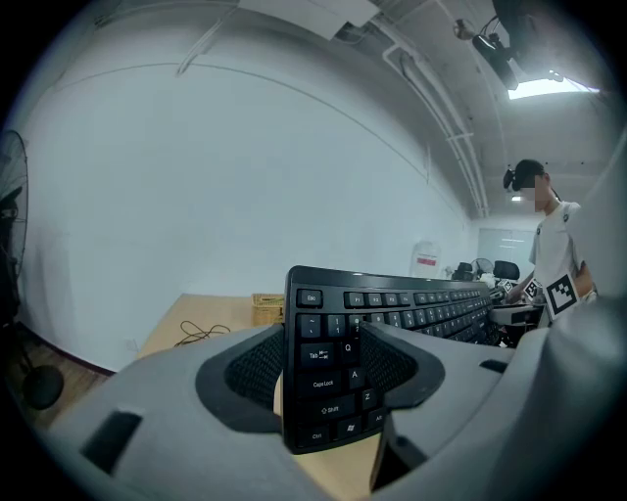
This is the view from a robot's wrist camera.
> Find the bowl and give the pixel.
I can't answer that: there isn't a bowl in the photo.
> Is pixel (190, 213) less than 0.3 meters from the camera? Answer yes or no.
no
